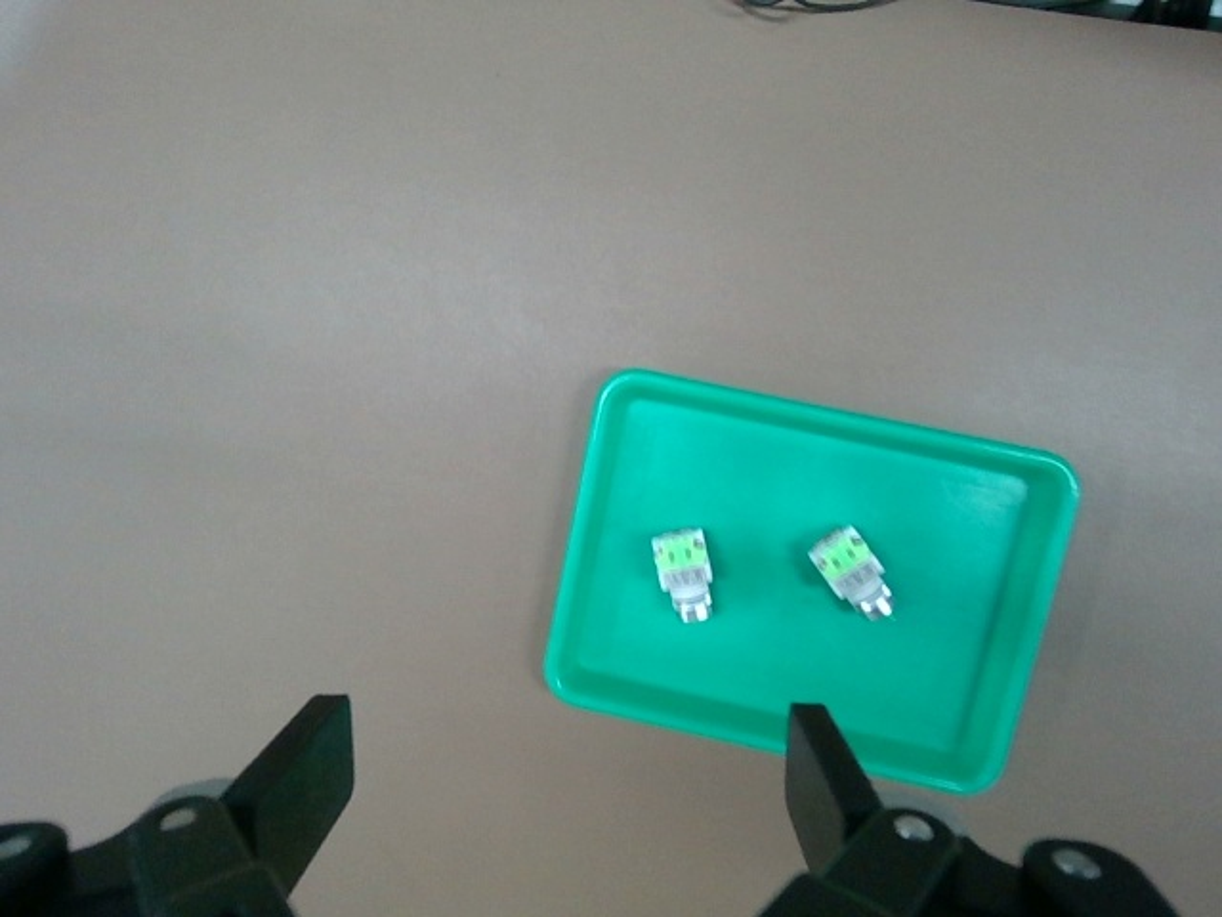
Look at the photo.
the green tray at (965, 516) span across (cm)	33.7
